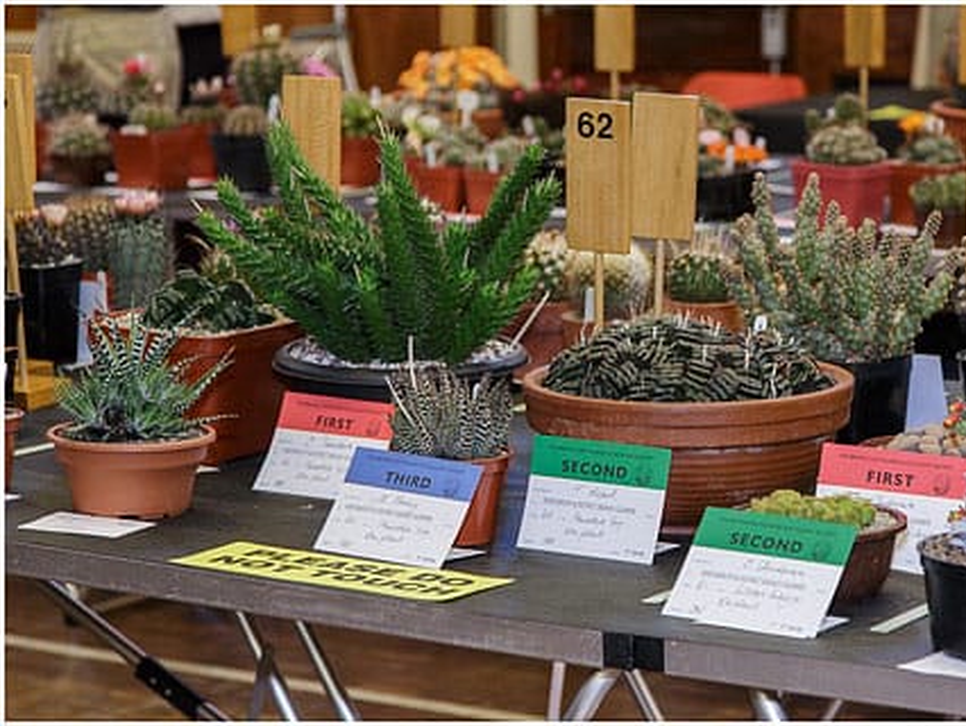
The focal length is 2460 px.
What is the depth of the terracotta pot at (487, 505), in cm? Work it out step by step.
Edges: (494, 456), (473, 548)
Physical span ≈ 10.7 cm
Apparent span = √((494 − 473)² + (548 − 456)²) = 94 px
Depth = focal length × physical span ÷ apparent span = 2460 × 10.7 ÷ 94 = 280.0 cm
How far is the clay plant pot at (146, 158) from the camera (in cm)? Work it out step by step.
Edges: (113, 157), (189, 158)
Physical span ≈ 18.4 cm
Apparent span = √((189 − 113)² + (158 − 157)²) = 76 px
Depth = focal length × physical span ÷ apparent span = 2460 × 18.4 ÷ 76 = 595.6 cm
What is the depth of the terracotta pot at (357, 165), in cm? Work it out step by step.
Edges: (360, 137), (360, 188)
Physical span ≈ 12.4 cm
Apparent span = 188 − 137 = 51 px
Depth = focal length × physical span ÷ apparent span = 2460 × 12.4 ÷ 51 = 598.1 cm
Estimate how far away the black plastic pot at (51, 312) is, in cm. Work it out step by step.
Edges: (51, 263), (57, 365)
Physical span ≈ 15.8 cm
Apparent span = √((57 − 51)² + (365 − 263)²) = 102 px
Depth = focal length × physical span ÷ apparent span = 2460 × 15.8 ÷ 102 = 381.1 cm
